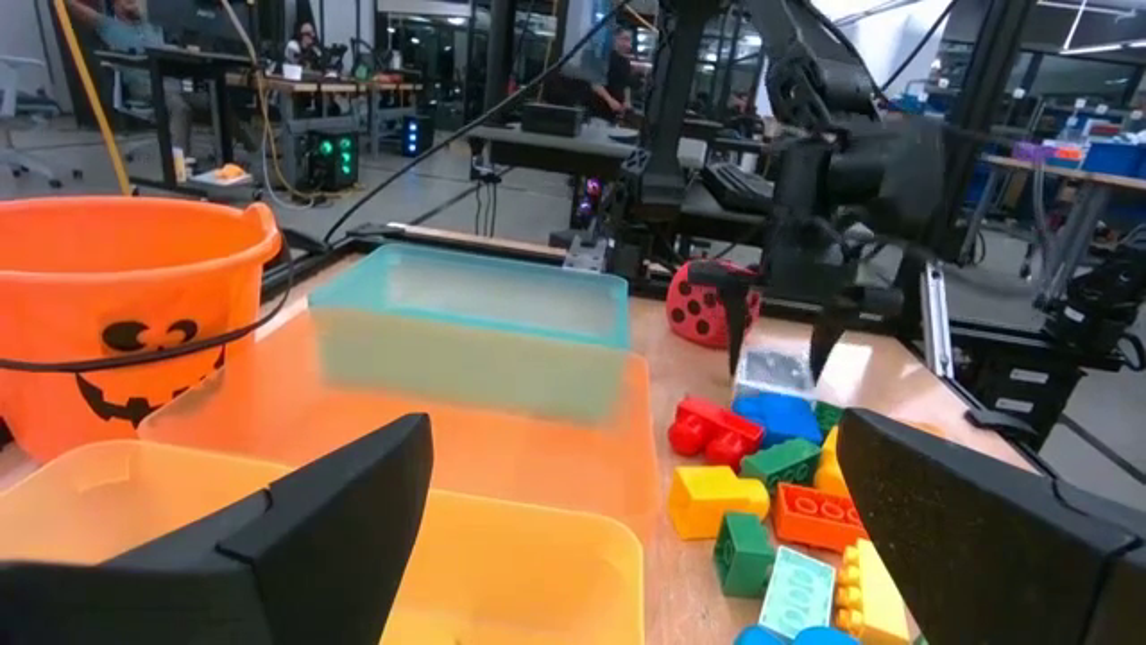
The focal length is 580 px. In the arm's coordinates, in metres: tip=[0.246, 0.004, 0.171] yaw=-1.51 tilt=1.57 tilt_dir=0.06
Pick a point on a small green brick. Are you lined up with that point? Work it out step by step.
Small green brick: at (742, 554)
Going straight down, the gripper lands: below the picture
Error right in the picture: about 0.096 m
Error up in the picture: about 0.149 m
Picture right, in the arm's axes = (cos(yaw), sin(yaw)) = (cos(-1.51), sin(-1.51)) = (0.061, -0.998)
Picture up, in the arm's axes = (-sin(yaw), cos(yaw)) = (0.998, 0.061)
Move = error right * picture right + error up * picture up = 0.096 * (0.061, -0.998) + 0.149 * (0.998, 0.061) = (0.155, -0.087) m
New position = tip + move = (0.246, 0.004) + (0.155, -0.087) = (0.401, -0.083) m
Length of the move = sqrt(0.155^2 + (-0.087)^2) = 0.178 m
Lined up (within 0.02 m)? 0.178 >= 0.02, so no
